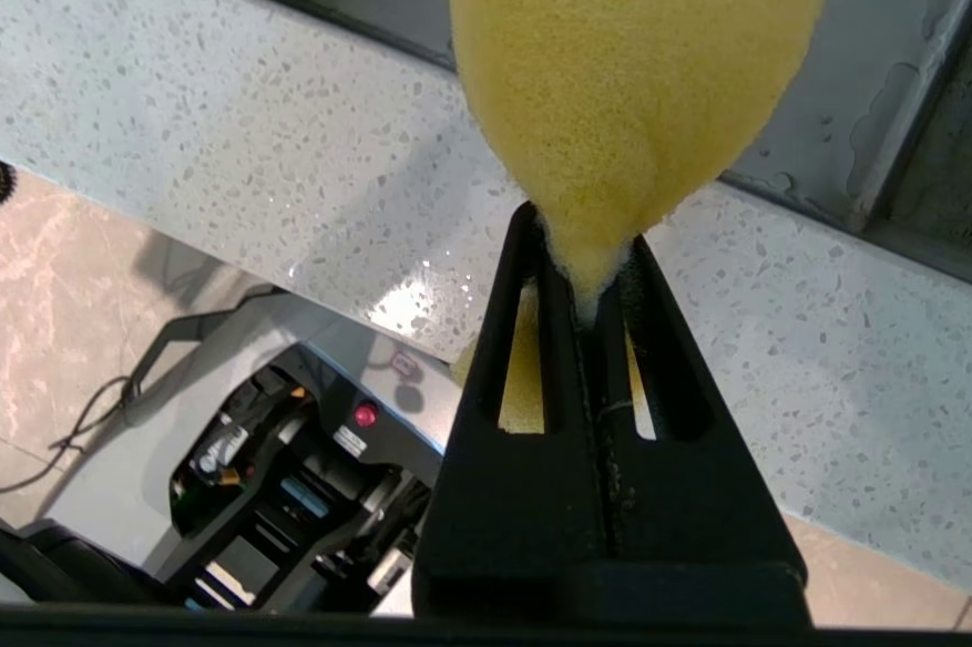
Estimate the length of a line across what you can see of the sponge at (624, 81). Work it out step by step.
True size ≈ 5.1 cm
Edges: (461, 81), (788, 81)
Size in pixels = 788 − 461 = 327 px
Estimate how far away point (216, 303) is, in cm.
125.5
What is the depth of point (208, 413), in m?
1.028
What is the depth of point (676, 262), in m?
0.263
